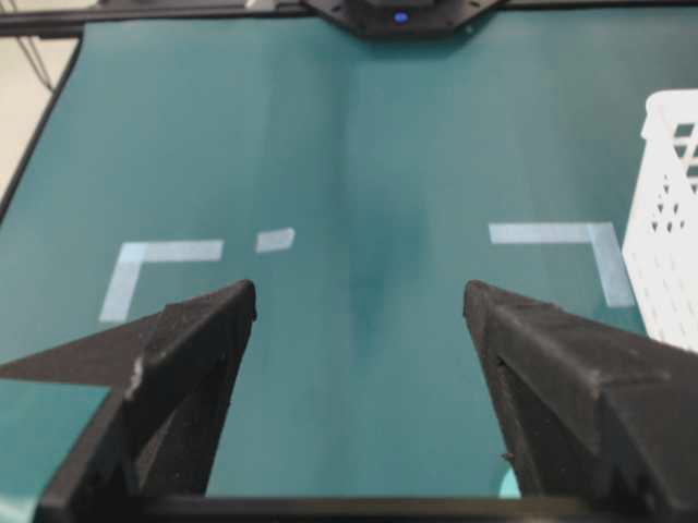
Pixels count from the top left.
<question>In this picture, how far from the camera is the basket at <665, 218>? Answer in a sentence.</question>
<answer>Judging by eye, the basket at <665, 218> is 400mm from the camera.</answer>
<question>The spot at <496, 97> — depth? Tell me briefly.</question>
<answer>The spot at <496, 97> sits 597mm from the camera.</answer>
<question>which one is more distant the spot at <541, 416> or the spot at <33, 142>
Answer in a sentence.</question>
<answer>When the spot at <541, 416> and the spot at <33, 142> are compared by camera distance, the farther is the spot at <33, 142>.</answer>
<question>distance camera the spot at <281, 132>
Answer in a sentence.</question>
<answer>Relative to the camera, the spot at <281, 132> sits at a depth of 584mm.</answer>
